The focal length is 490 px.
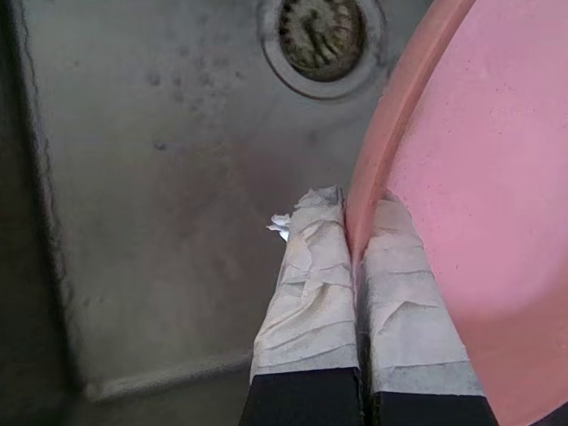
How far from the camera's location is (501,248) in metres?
0.17

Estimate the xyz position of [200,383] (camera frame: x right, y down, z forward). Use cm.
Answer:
(-6.2, 12.7, 36.7)

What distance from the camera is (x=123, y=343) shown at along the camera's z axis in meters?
0.35

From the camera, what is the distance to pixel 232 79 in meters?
0.38

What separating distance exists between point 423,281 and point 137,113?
11.75 inches

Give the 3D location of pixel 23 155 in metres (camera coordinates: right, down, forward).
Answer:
(-0.158, -0.035, 0.305)

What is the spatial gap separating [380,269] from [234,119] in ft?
0.98

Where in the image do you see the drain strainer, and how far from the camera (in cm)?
(321, 28), 40.7 cm

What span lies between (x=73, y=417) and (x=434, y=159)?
0.29m

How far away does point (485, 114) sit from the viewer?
14.2 centimetres

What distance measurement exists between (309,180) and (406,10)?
17.6 cm

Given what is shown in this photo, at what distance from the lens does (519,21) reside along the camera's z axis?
13.1cm

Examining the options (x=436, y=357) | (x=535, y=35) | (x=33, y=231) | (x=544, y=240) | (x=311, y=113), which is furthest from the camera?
(x=311, y=113)

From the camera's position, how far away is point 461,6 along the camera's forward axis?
0.09 meters

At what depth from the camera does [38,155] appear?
32.6 centimetres

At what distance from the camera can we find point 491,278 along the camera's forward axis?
178 mm

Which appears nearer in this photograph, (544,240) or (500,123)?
(500,123)

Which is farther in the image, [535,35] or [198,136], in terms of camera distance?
[198,136]
